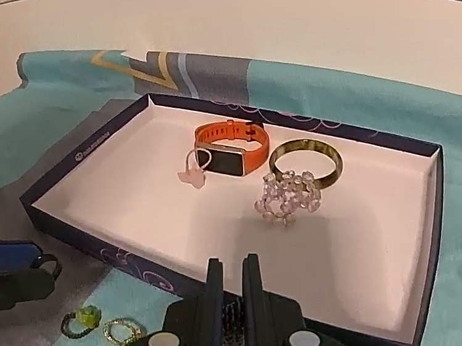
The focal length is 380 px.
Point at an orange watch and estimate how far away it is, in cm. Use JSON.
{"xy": [228, 160], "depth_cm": 31.1}
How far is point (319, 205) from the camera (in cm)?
28.2
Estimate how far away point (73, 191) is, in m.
0.316
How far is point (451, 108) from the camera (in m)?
0.322
